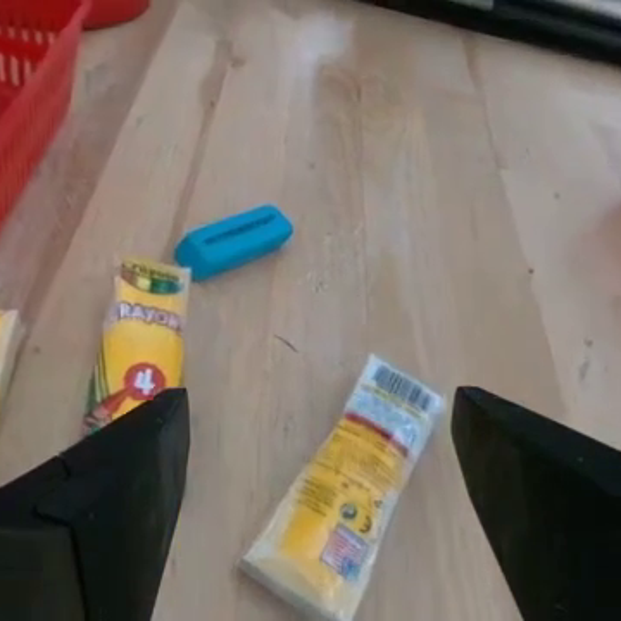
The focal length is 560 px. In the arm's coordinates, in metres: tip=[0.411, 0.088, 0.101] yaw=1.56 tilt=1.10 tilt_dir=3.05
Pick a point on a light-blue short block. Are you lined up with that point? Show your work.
Light-blue short block: pixel (233, 240)
Spot straight below the gripper: (256, 562)
Offset right in the image ≈ -0.015 m
Offset up in the image ≈ 0.142 m
Image right, in the arm's axes = (cos(yaw), sin(yaw)) = (cos(1.56), sin(1.56)) = (0.011, 1.000)
Image up, in the arm's axes = (-sin(yaw), cos(yaw)) = (-1.000, 0.011)
Move = offset right · image right + offset up · image up = -0.015 · (0.011, 1.000) + 0.142 · (-1.000, 0.011) = (-0.142, -0.013) m
Target = tip + move = (0.411, 0.088) + (-0.142, -0.013) = (0.269, 0.075) m
Length of the move = √((-0.142)² + (-0.013)²) = 0.143 m
Lined up (within 0.02 m)? 0.143 ≥ 0.02, so no
